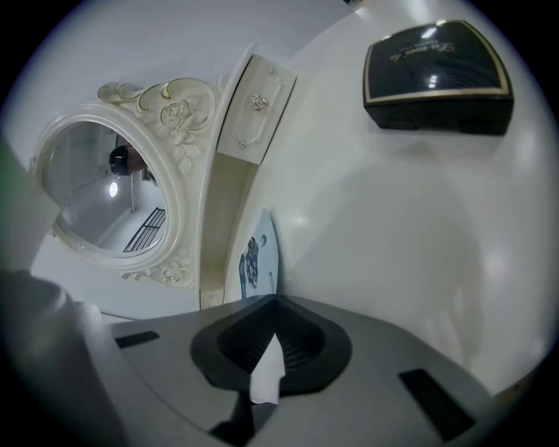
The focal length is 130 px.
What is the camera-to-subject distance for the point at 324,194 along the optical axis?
0.293 ft

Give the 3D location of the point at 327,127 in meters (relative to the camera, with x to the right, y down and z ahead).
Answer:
(0.041, -0.085, 0.089)

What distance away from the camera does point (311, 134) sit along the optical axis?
107mm

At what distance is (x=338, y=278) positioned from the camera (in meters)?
0.07

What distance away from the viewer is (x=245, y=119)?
0.15 m

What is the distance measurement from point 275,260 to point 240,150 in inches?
7.01

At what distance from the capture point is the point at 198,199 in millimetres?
305

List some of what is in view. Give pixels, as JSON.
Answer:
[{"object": "black case", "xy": [436, 77]}]

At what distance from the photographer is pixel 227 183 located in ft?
0.95

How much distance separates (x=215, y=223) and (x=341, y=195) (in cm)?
33.7

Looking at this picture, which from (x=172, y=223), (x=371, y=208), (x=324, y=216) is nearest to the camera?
(x=371, y=208)

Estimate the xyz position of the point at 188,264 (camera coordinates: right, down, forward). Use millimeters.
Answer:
(-320, 122, 407)

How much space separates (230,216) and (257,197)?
166 millimetres

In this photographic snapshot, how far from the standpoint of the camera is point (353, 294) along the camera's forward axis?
0.201ft

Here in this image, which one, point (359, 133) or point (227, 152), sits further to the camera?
point (227, 152)

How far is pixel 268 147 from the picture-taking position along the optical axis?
197mm

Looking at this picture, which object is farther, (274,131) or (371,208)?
(274,131)

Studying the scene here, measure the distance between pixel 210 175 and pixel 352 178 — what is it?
0.655 feet
